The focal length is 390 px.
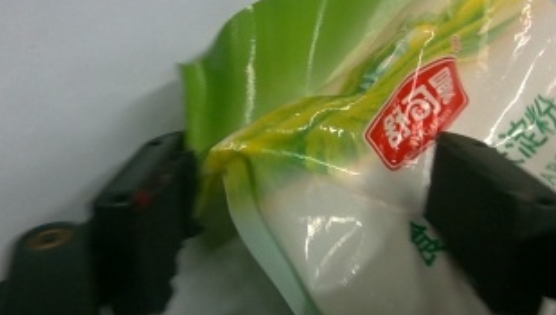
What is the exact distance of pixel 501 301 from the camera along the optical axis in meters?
0.074

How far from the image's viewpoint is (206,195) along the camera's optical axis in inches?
3.63

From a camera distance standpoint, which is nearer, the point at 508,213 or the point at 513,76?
the point at 508,213

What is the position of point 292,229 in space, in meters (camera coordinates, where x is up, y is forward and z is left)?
(-0.015, 0.085, -0.003)

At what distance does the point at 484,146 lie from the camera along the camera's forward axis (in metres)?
0.088

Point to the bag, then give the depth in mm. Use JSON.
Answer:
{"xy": [396, 202], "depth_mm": 95}

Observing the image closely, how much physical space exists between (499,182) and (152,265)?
0.069m

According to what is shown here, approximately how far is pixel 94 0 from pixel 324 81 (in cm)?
9.1

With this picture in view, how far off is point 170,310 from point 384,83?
77 millimetres

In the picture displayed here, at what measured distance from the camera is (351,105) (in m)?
0.090

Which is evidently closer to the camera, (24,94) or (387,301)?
(387,301)

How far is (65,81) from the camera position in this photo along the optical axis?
0.118 meters

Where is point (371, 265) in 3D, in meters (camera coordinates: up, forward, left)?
(-0.025, 0.090, -0.021)

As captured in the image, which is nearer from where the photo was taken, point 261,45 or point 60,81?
point 261,45

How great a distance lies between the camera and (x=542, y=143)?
97 millimetres

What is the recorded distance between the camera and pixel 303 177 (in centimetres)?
8.4

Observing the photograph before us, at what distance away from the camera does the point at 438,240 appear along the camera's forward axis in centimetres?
9.5

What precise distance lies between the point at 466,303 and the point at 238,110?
68 mm
